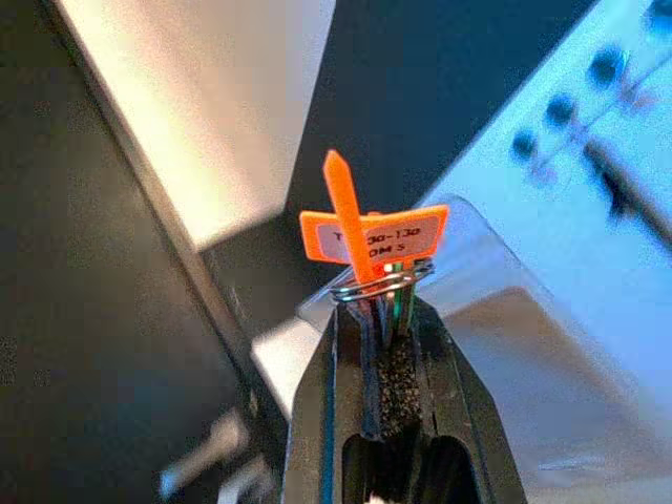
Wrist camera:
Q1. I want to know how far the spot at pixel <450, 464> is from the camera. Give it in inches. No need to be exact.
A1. About 3 inches.

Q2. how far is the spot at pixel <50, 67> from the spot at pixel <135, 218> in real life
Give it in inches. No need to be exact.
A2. About 14 inches.

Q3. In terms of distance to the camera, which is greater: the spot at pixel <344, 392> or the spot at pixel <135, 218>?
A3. The spot at pixel <135, 218>.

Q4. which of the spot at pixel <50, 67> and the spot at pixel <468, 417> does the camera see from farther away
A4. The spot at pixel <50, 67>.

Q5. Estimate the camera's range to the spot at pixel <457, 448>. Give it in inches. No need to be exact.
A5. About 3 inches.

